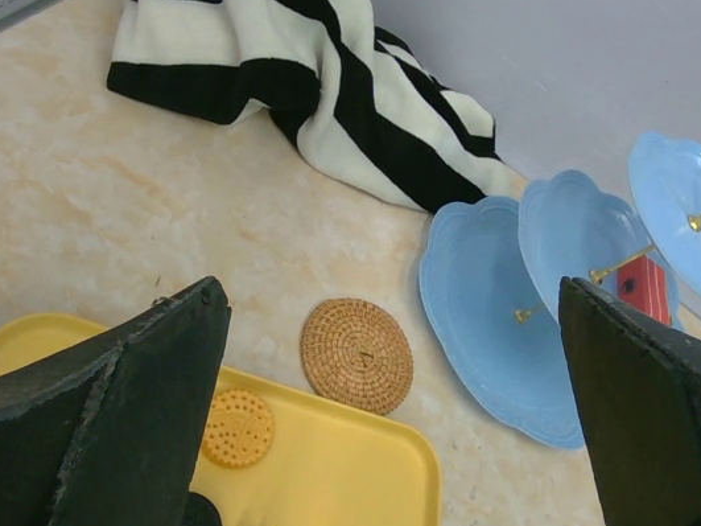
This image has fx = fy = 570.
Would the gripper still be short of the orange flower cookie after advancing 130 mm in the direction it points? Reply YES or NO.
NO
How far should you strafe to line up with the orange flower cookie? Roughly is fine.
Left by 96 mm
